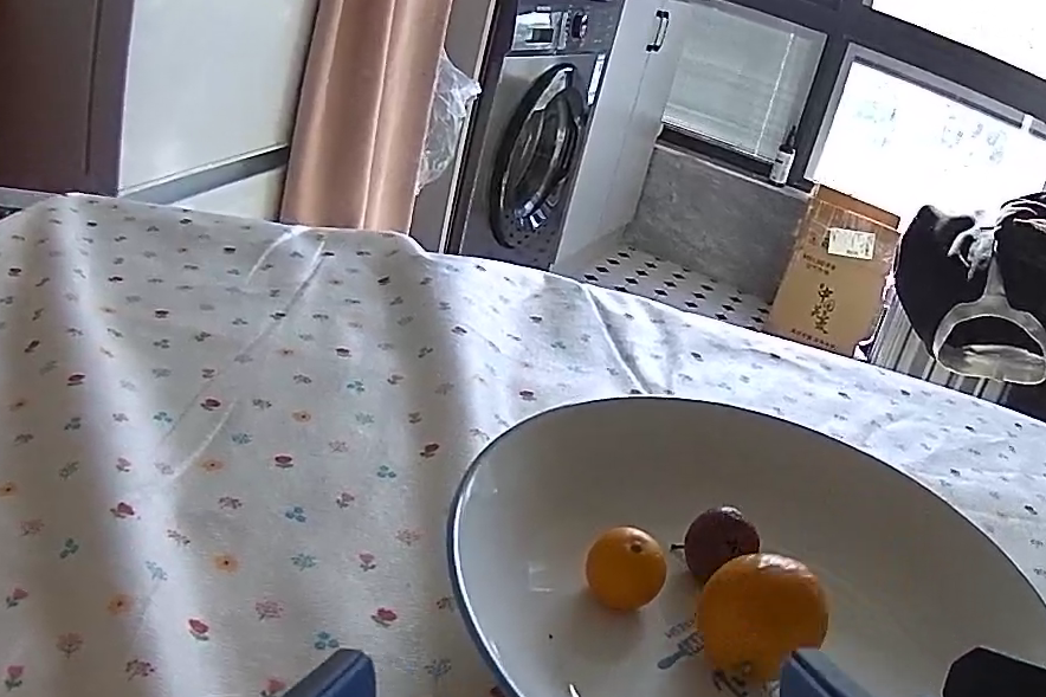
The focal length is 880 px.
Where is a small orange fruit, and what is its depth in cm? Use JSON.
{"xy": [626, 566], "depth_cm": 26.9}
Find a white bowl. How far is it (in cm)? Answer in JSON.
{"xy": [626, 689], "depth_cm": 25.0}
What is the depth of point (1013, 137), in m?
2.416
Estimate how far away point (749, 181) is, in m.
2.658
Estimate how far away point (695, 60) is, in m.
2.690
